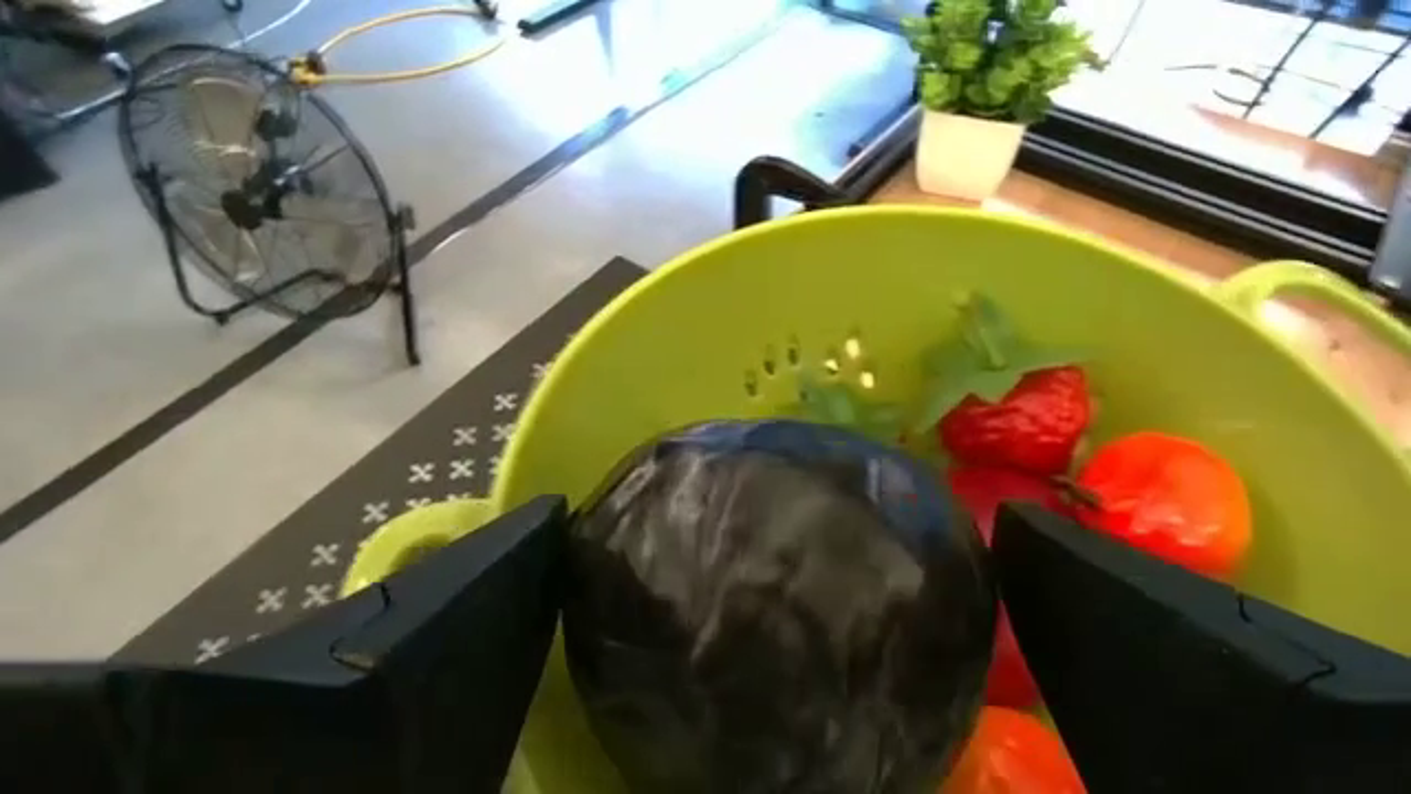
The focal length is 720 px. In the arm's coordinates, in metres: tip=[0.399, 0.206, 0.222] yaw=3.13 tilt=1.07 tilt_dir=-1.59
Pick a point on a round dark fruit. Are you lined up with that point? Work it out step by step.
Round dark fruit: at (768, 561)
Going straight down, the gripper lands at: (777, 529)
Error right in the picture ≈ -0.004 m
Error up in the picture ≈ -0.016 m
Picture right, in the arm's axes = (cos(yaw), sin(yaw)) = (cos(3.13), sin(3.13)) = (-1.000, 0.012)
Picture up, in the arm's axes = (-sin(yaw), cos(yaw)) = (-0.012, -1.000)
Move = error right · picture right + error up · picture up = -0.004 · (-1.000, 0.012) + (-0.016) · (-0.012, -1.000) = (0.004, 0.016) m
Target = tip + move = (0.399, 0.206) + (0.004, 0.016) = (0.403, 0.222) m
Distance to move = √(0.004² + 0.016²) = 0.016 m
Lined up (within 0.02 m)? 0.016 < 0.02, so yes
